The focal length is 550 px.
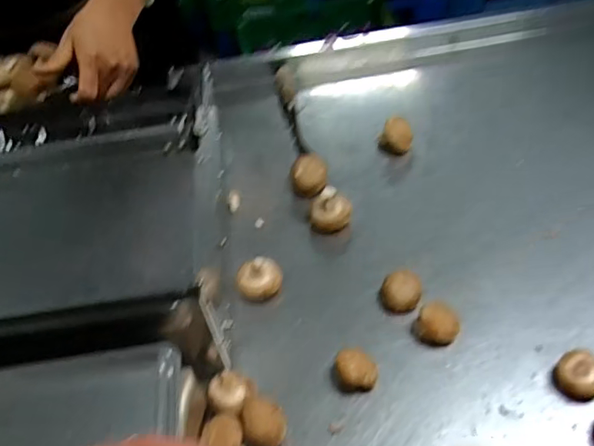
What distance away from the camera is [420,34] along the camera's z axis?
3.267 feet

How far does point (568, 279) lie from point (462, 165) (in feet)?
0.75

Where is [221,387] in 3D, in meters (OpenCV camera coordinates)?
(-0.076, 0.164, 0.546)

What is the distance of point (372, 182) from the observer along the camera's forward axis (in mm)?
766

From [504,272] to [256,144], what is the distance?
16.02 inches

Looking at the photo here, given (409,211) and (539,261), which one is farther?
(409,211)

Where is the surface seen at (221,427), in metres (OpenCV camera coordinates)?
(-0.070, 0.189, 0.502)

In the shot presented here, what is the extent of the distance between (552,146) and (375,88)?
11.31 inches

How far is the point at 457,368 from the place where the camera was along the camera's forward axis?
56.0 cm

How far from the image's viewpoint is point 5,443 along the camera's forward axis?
451 millimetres

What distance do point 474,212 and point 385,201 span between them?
11.6 cm

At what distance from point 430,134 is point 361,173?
0.452 ft

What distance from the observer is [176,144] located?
0.57 meters

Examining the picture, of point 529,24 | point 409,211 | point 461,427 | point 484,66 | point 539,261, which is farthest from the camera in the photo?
point 529,24

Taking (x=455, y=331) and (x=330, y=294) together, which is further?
(x=330, y=294)

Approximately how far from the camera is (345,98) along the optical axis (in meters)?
0.89

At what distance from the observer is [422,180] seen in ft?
2.51

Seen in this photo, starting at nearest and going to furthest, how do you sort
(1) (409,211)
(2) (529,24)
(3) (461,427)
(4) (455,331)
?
(3) (461,427), (4) (455,331), (1) (409,211), (2) (529,24)

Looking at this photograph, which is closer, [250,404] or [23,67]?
[250,404]

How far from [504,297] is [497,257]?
0.05 m

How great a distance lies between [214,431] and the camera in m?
0.50

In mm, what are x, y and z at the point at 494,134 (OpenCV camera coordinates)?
(295, -133, 817)

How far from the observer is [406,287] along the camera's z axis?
60.1 cm
